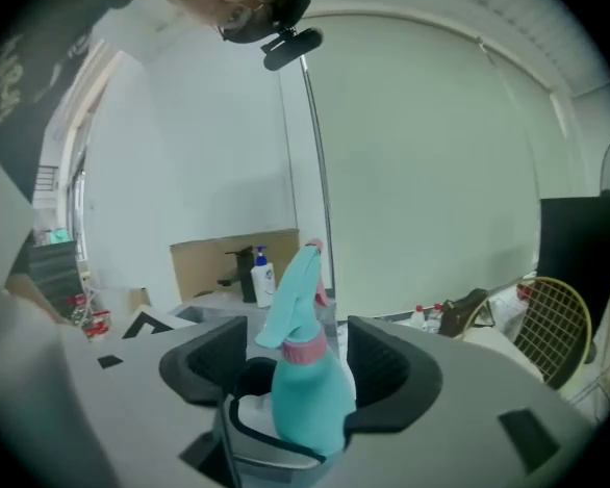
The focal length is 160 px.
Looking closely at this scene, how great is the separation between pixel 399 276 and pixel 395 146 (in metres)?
0.622

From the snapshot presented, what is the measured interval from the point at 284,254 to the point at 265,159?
0.345 metres

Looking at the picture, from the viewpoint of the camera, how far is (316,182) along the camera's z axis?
480mm

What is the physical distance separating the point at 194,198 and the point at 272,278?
0.489 metres

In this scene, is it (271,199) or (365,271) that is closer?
(271,199)

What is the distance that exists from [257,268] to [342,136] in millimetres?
679

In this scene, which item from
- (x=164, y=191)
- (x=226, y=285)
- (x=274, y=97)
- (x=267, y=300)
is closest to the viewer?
(x=226, y=285)

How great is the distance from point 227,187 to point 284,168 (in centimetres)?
23.3

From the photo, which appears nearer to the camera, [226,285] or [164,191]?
[226,285]

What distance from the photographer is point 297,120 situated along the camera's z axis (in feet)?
1.502

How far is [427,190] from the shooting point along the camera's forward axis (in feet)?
2.062

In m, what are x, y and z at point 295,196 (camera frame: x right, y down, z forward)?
(-0.031, -0.155, 0.495)

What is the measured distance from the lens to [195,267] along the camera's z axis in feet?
1.888

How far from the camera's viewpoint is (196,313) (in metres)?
0.422

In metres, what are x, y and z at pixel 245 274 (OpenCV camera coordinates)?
(-0.170, 0.087, 0.428)

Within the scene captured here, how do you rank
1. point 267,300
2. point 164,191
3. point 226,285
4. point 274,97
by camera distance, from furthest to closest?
point 164,191, point 274,97, point 267,300, point 226,285

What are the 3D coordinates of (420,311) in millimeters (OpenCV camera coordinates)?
(485, 286, 559)

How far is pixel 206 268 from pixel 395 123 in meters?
1.082

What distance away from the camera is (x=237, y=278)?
1.295 feet

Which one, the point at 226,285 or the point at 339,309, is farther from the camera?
the point at 339,309

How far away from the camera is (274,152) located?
1.663ft

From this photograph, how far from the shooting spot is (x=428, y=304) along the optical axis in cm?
71.3

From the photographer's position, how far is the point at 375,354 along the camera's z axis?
62mm
